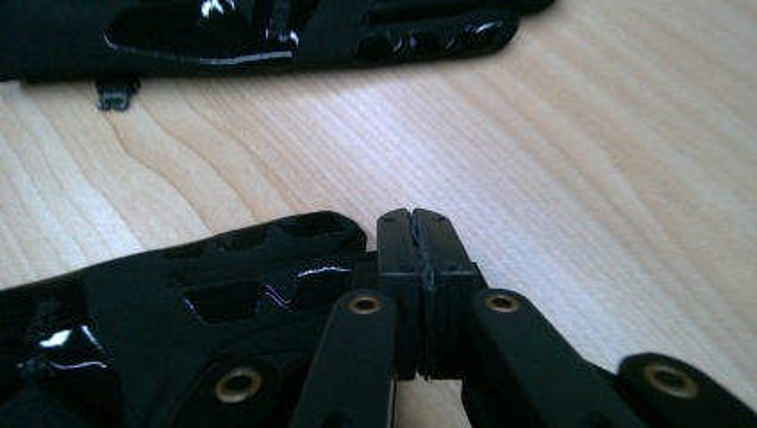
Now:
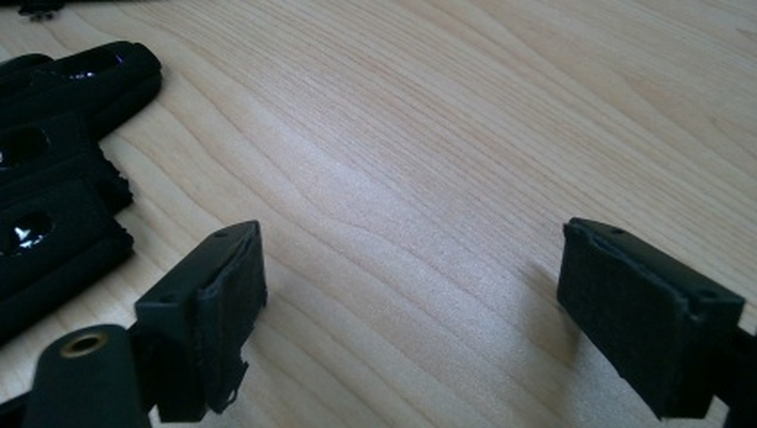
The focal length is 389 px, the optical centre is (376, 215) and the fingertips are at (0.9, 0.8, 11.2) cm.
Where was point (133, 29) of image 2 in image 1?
[199, 133]
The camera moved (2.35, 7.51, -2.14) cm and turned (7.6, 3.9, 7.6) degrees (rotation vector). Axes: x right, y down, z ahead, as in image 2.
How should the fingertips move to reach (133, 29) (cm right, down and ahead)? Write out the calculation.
Same point in image 1: (199, 133)
Lens distortion: small
Without the rotation = (199, 133) rotated by (-7.6, -3.9, -7.6) degrees = (163, 210)
Disparity in y = 210 - 29 = 181 px
Pixels from centre = 210 - 215 = -5 px
Depth = (focal length × move down - pixels from centre × move ahead) / disparity = (389 × 7.51 - (-5) × (-2.14)) / 181 = (2921.39 - 10.7) / 181 = 2910.69 / 181 = 16.1 cm
Right of the camera ≈ -10.2 cm
Down from the camera ≈ -7.8 cm
Offset = (right, down, depth) - fingertips = (-10.2, -7.8, 16.1) - (0.9, 0.8, 11.2) = (-11.1, -8.6, 4.9) cm
Is that point where the fingertips would close? no
